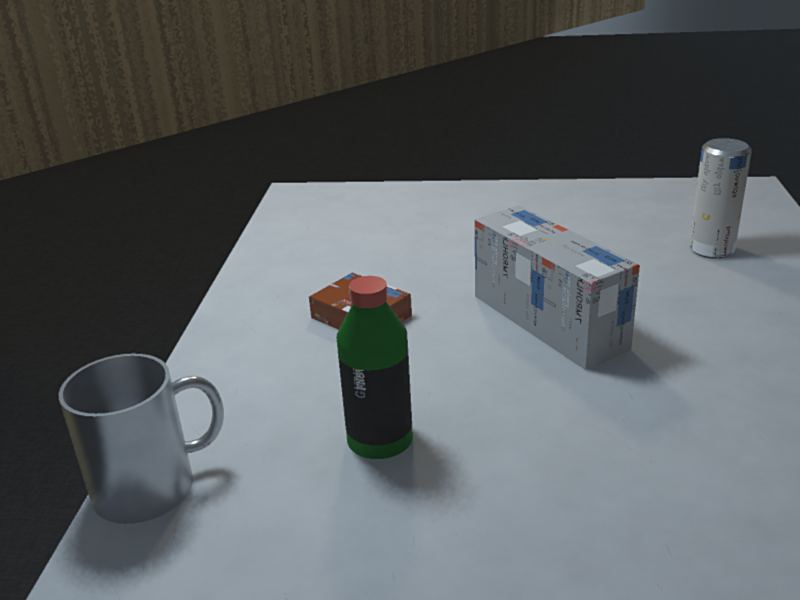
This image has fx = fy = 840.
[INFO] the can seen at (x=719, y=197) camera distance: 966mm
[INFO] the mug seen at (x=136, y=439) distance from viewpoint: 635mm
[INFO] the point at (x=3, y=126)/the box seen at (x=556, y=285) farther from lens: the point at (x=3, y=126)
